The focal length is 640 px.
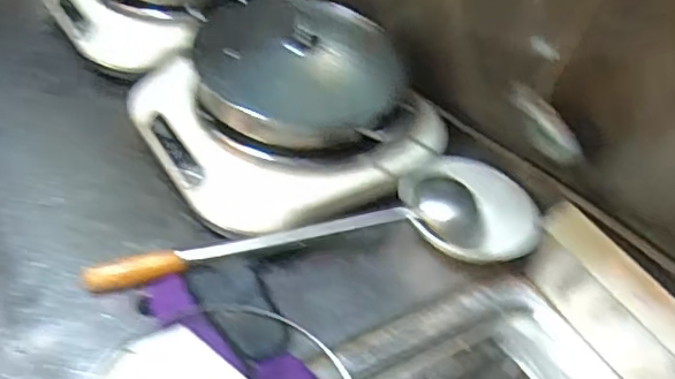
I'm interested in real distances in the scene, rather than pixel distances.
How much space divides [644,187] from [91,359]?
0.55 metres

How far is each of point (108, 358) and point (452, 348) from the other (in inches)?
13.61

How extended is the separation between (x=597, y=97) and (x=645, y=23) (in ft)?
0.27

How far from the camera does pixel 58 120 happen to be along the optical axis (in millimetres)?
835

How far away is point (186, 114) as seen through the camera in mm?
747

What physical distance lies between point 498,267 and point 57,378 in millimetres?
475

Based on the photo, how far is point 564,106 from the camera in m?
0.67

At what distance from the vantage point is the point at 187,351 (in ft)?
1.97

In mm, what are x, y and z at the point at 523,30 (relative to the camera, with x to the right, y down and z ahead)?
(196, -168, 698)

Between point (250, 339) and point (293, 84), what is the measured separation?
0.29m

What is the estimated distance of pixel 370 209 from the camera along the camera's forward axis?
721 mm

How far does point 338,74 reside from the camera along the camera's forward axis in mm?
724

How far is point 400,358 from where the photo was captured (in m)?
0.65

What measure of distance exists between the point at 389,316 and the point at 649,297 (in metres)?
0.25

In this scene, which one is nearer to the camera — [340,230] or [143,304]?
[143,304]

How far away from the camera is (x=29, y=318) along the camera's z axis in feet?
1.99

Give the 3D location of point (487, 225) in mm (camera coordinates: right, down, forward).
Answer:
(169, 41, 730)

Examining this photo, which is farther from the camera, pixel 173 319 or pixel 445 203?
pixel 445 203

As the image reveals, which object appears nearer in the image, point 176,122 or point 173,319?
point 173,319

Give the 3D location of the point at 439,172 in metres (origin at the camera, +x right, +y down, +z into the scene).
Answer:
(0.118, -0.020, 0.758)

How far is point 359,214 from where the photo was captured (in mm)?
715
